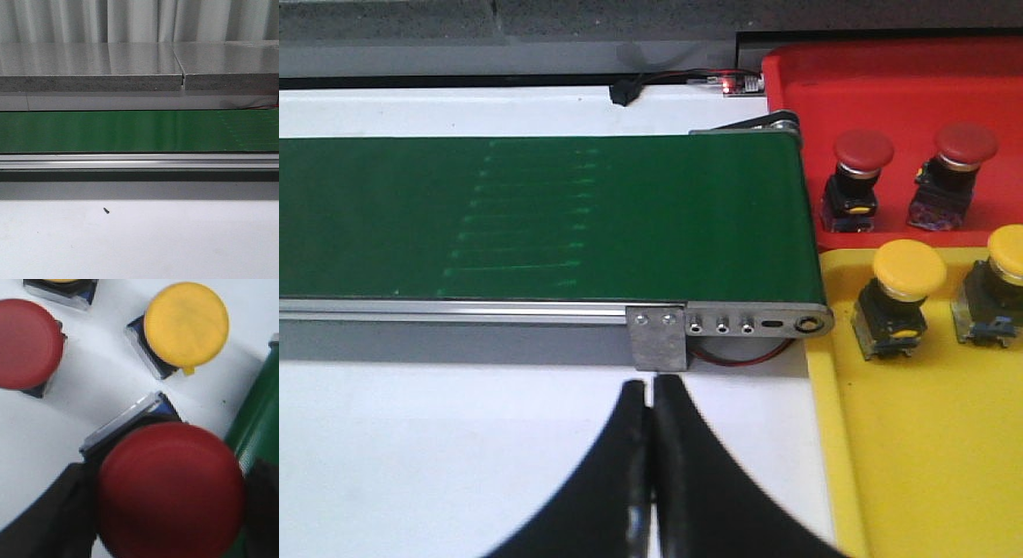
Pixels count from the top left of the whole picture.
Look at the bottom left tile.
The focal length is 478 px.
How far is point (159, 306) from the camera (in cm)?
21.1
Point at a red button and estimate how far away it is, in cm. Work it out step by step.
Location: (168, 498)
Edge pixels: (97, 501), (243, 501)
Span in the image = 243 - 97 = 146 px
Actual span ~ 3.4 cm
Depth = focal length * actual span / span in the image = 478 * 3.4 / 146 = 11.1 cm
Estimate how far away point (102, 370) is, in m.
0.280
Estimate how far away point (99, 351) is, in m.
0.280
